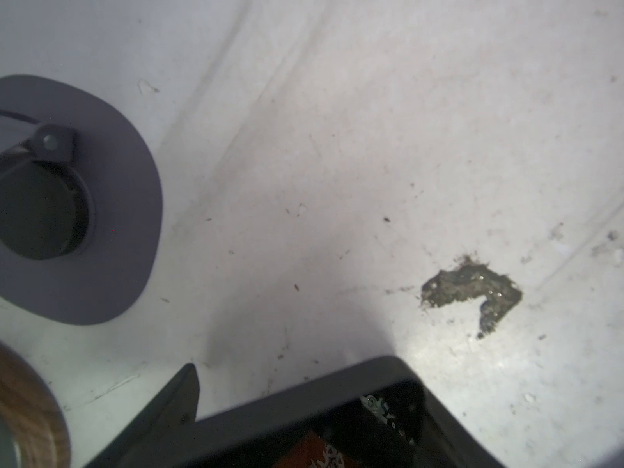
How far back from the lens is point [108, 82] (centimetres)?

8.4 cm

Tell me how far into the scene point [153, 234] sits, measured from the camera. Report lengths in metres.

0.093 m

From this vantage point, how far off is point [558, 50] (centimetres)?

8.0 cm

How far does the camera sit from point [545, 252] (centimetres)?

9.0 cm

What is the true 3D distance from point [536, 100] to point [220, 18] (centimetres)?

10.0 cm

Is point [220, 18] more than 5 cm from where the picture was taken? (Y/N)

Y

